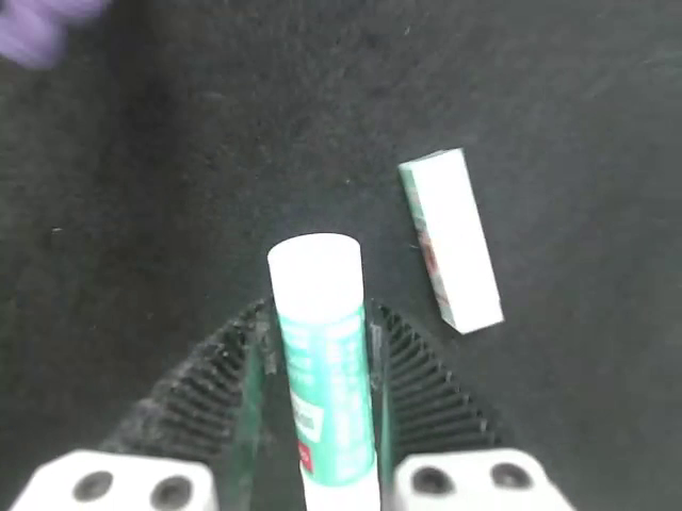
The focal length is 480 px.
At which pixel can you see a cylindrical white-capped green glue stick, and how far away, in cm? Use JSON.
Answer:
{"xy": [325, 367], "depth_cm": 12.4}

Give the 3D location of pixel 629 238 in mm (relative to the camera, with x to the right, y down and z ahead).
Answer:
(118, -5, 195)

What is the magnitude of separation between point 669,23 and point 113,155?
20.8 cm

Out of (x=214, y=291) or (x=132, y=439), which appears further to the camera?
(x=214, y=291)

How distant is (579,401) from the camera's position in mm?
211

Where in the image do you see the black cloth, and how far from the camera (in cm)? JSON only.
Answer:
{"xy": [161, 160], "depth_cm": 17.0}

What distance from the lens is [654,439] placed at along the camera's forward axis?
0.22 m

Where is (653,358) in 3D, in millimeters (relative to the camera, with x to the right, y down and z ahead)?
(138, 47, 210)

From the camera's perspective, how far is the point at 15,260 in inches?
6.81

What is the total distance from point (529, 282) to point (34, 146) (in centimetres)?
18.9

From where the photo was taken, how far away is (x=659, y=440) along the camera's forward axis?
8.70 inches

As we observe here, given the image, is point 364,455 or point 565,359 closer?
point 364,455

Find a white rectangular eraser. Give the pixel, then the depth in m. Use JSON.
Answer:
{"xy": [450, 240], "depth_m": 0.181}

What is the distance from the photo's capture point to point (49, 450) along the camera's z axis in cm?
19.0

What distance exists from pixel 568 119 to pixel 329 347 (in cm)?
12.9

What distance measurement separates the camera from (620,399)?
0.21m

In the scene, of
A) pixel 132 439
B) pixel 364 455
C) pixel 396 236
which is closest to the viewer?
pixel 132 439

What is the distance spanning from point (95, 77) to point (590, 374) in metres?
0.23

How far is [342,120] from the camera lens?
173 mm

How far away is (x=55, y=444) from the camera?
190 mm
